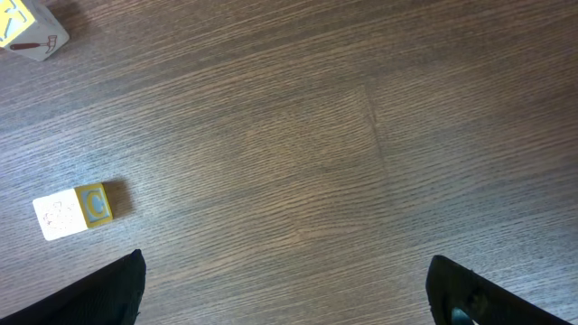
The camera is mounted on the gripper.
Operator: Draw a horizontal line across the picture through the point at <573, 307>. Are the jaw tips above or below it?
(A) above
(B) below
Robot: A
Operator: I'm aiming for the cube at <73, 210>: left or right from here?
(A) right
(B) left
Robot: B
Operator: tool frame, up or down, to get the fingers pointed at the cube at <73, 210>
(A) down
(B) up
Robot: A
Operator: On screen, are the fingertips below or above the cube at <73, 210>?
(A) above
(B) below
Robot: B
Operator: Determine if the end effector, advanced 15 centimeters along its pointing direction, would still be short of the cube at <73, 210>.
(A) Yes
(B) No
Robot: B
